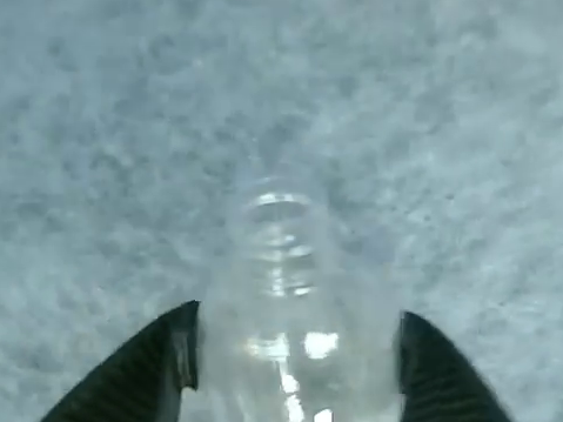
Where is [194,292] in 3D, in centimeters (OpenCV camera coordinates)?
(-2.1, 2.0, 12.9)

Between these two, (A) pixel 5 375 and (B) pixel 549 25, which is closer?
(B) pixel 549 25

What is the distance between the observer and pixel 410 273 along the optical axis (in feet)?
0.409

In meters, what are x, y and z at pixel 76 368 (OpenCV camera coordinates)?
(-0.057, 0.044, 0.146)

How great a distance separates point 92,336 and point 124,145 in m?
0.058

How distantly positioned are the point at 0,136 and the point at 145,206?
34 millimetres

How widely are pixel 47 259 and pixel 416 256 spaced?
8.9 cm

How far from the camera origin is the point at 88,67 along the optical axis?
0.106 m

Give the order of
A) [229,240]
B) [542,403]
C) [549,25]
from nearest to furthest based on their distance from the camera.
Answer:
1. [549,25]
2. [229,240]
3. [542,403]

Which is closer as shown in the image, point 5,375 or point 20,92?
point 20,92

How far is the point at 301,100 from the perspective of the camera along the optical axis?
0.107m

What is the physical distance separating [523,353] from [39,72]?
130 mm

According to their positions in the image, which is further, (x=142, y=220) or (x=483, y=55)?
(x=142, y=220)

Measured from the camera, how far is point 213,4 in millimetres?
99

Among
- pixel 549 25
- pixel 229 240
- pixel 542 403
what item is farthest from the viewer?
pixel 542 403

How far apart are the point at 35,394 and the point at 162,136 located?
0.306 feet

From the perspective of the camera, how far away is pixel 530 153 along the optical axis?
11.0 centimetres

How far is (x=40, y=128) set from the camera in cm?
11.2

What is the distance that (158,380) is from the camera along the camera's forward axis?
95 millimetres

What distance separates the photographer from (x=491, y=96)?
0.343 feet

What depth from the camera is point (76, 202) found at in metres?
0.120

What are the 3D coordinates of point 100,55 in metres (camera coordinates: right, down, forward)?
(-0.036, -0.031, 0.104)

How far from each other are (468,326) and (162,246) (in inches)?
3.03
